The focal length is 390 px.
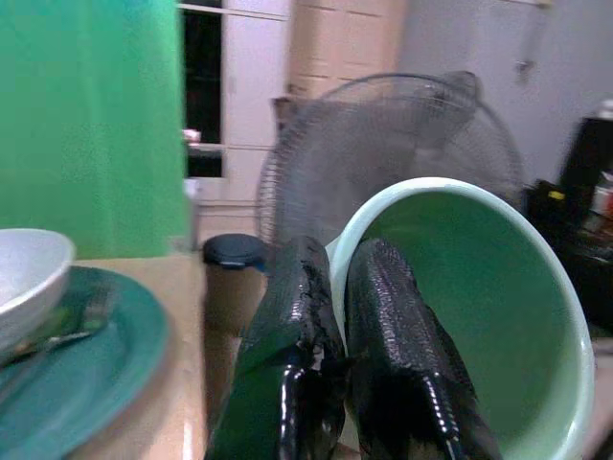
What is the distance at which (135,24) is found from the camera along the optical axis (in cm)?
35.8

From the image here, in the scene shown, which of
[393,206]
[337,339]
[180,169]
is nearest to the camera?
[337,339]

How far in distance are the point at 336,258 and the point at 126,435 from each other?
8.32 inches

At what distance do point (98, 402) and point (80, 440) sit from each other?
30mm

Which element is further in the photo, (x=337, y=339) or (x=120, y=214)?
(x=120, y=214)

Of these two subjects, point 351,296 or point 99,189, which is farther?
point 99,189

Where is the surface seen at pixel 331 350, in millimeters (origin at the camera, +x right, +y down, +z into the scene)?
(4, 20, 62)

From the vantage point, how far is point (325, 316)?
2.58 inches

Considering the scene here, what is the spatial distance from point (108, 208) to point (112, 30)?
175 millimetres

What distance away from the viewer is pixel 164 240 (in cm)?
44.1

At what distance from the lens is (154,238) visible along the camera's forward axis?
17.25 inches

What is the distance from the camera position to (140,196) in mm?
418

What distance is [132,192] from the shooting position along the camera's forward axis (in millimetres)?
414

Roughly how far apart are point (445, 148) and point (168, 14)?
0.40m

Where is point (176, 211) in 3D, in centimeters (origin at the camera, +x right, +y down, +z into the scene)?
(-14.4, -1.7, 43.1)

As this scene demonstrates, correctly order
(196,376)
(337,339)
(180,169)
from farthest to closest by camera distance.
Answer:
(180,169)
(196,376)
(337,339)

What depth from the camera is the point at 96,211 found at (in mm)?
417

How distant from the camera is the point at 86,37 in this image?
0.36 metres

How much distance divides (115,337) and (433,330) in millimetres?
283

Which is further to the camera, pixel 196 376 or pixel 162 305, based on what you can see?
pixel 162 305

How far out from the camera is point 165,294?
14.25 inches

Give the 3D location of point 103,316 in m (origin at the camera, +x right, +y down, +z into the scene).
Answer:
(-0.154, 0.069, 0.296)

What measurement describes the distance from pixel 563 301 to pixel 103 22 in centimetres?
41.1
